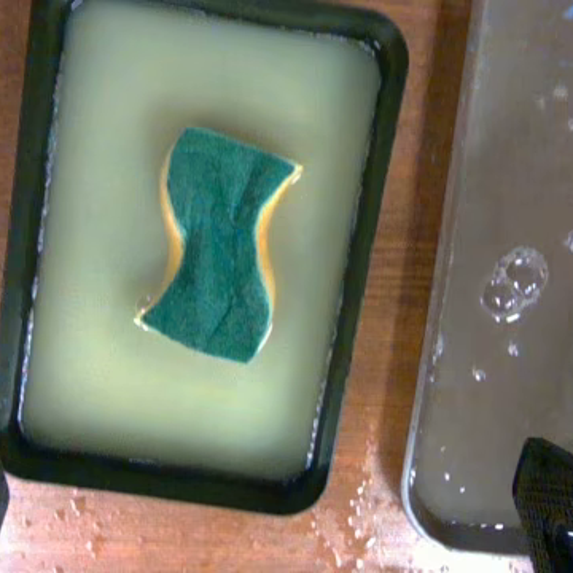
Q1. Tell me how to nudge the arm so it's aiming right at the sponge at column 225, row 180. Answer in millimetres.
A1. 21 mm left and 1 mm up

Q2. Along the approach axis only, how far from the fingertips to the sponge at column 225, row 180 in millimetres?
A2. 204 mm

